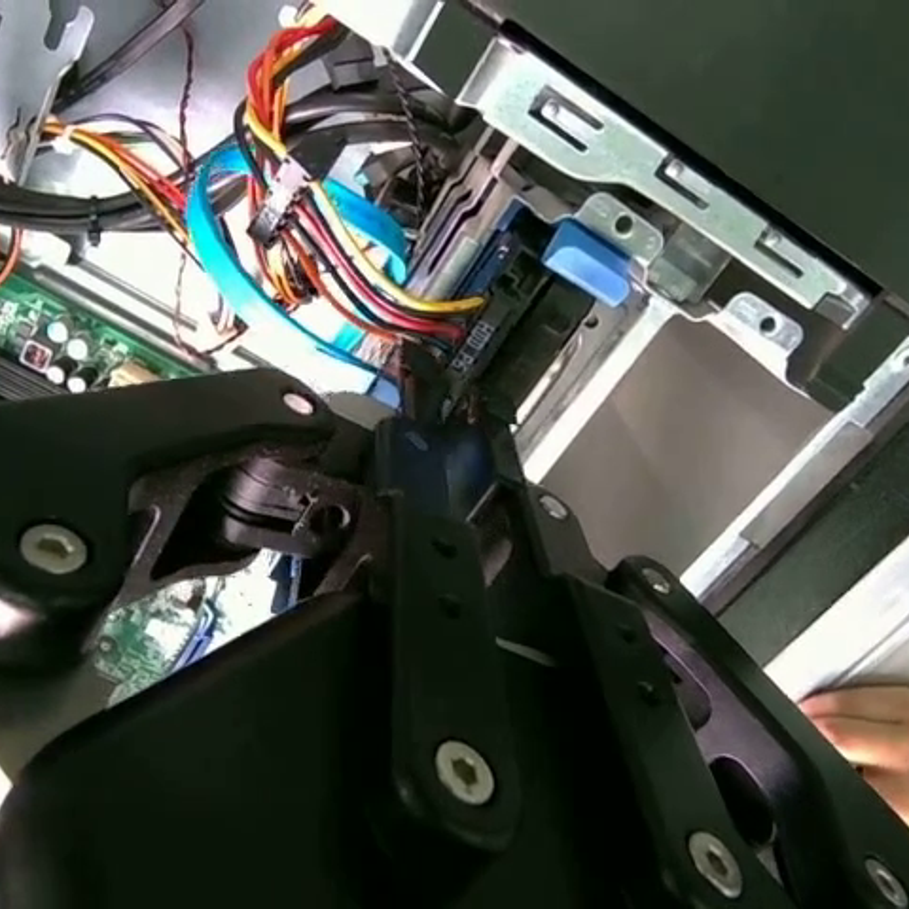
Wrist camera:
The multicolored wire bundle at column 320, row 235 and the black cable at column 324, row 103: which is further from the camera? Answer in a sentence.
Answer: The black cable is further away.
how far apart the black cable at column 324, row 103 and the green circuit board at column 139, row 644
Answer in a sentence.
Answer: It comes to 278 millimetres.
